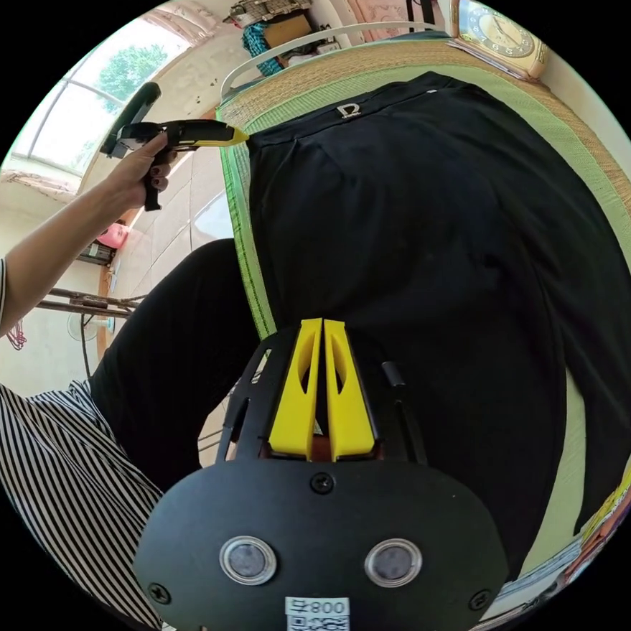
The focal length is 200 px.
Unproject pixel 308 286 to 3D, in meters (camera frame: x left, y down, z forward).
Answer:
(0.007, -0.029, 0.202)

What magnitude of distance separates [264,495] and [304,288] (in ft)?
0.593

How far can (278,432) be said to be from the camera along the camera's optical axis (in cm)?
6.1

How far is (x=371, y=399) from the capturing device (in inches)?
2.78

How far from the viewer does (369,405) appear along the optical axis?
6.8 cm

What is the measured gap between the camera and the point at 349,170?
0.661ft

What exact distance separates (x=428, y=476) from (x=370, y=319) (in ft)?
0.481

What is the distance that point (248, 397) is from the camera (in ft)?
0.239

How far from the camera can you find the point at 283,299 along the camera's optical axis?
8.20 inches

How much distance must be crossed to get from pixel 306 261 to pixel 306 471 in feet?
0.619

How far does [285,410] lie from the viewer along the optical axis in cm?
6.8

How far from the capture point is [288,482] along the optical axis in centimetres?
4.1

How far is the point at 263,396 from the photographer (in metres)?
0.072

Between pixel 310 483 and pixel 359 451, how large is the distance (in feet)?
0.068

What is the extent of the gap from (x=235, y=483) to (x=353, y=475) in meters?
0.032

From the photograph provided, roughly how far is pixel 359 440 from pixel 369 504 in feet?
0.075

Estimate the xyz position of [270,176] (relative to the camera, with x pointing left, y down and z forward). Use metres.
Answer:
(0.062, -0.188, 0.233)

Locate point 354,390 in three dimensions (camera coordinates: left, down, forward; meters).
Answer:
(-0.016, 0.030, 0.075)
